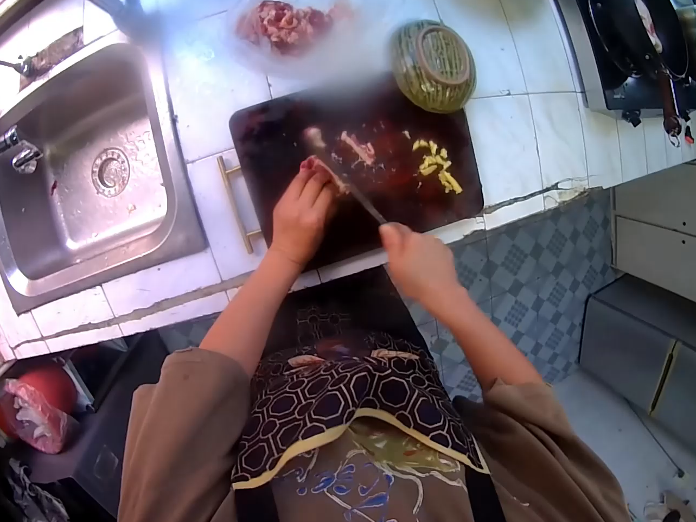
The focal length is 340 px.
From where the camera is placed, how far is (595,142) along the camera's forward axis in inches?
21.84

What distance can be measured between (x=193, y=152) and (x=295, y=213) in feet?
0.63

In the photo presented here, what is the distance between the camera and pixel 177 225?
0.46 m

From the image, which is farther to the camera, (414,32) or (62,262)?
(62,262)

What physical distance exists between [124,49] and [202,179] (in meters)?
0.29

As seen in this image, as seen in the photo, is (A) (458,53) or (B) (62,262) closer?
(A) (458,53)

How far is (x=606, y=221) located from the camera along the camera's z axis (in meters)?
1.53

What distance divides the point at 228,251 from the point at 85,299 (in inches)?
12.08

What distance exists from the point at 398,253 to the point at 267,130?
0.25 m

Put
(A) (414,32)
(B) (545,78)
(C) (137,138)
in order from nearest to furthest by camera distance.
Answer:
(A) (414,32) → (B) (545,78) → (C) (137,138)

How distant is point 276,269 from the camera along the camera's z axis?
42.3 cm

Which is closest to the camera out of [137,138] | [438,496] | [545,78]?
[438,496]

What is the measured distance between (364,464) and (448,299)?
23.3cm

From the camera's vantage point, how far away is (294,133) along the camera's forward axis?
0.44 metres

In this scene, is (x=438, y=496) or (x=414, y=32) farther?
(x=414, y=32)

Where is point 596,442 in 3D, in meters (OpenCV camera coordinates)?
(1.308, 0.985, 1.212)

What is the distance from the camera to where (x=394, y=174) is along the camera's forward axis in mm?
483

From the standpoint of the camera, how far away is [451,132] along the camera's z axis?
47.3 cm

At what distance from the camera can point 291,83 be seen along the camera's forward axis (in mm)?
438

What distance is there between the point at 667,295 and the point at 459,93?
7.869ft

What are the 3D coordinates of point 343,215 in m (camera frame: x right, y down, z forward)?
(-0.008, -0.076, 0.560)

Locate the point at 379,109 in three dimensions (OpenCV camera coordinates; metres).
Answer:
(0.045, -0.220, 0.452)

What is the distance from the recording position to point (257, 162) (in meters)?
0.45
